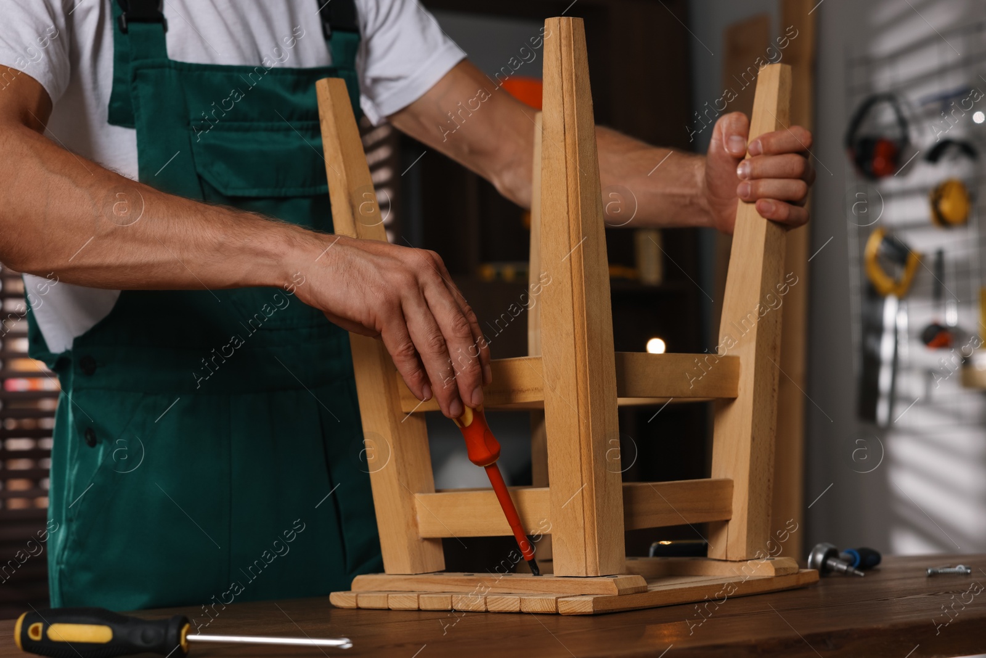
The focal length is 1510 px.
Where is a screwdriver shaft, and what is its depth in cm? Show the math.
Pixel: (274, 639)
Endpoints: (185, 637), (351, 643)
Size in pixels = √((351 - 185)² + (643 - 637)²) = 166 px
True size ≈ 10.3 cm
Depth = focal length · true size / size in pixels = 1510 · 10.3 / 166 = 93.7 cm
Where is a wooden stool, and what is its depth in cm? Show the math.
Pixel: (579, 398)
Endpoints: (559, 18), (589, 610)
Size in pixels = √((589 - 559)² + (610 - 18)²) = 593 px
True size ≈ 45.0 cm
Depth = focal length · true size / size in pixels = 1510 · 45.0 / 593 = 114.6 cm
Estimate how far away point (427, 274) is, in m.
1.10
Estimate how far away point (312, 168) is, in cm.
147.4
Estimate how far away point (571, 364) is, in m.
1.08
